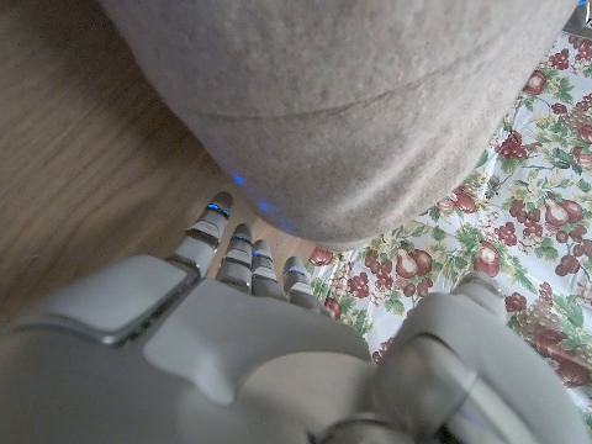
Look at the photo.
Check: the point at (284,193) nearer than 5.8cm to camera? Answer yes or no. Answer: no
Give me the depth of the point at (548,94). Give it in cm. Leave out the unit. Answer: 77
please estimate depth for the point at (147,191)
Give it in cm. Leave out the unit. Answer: 18
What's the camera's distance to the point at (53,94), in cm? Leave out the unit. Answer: 12
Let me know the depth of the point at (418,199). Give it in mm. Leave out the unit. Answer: 150
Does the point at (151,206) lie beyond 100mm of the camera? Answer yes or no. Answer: yes
